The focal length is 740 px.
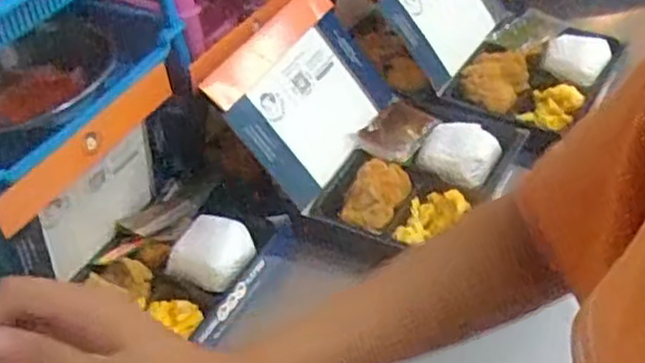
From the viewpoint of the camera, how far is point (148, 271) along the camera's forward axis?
74.4 centimetres

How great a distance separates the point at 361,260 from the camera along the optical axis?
0.75m

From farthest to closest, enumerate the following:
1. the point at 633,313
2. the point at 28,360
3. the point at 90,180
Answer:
the point at 90,180
the point at 28,360
the point at 633,313

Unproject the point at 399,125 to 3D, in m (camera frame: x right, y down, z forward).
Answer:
(0.089, -0.064, 0.848)

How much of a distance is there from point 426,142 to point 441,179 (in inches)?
2.05

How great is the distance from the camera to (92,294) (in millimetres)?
380

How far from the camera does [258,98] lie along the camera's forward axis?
77.0cm

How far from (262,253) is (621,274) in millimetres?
505

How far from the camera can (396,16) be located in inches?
35.65

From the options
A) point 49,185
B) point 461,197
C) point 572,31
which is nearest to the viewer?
point 49,185

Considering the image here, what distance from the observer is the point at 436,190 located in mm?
788

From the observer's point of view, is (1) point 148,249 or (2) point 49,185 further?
(1) point 148,249

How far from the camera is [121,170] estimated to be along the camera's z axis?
2.441ft

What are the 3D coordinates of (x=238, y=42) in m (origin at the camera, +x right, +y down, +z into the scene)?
(-0.088, -0.145, 0.764)

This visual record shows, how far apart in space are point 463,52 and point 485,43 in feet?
0.14

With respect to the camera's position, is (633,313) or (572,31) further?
(572,31)

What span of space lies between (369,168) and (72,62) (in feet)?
1.12

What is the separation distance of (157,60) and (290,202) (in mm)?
201

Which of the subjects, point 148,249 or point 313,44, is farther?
point 313,44

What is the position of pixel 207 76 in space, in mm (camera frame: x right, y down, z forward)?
(-115, -105, 729)

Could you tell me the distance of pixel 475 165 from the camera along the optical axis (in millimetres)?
805

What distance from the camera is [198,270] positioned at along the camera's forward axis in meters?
0.73

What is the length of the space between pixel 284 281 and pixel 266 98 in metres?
0.19
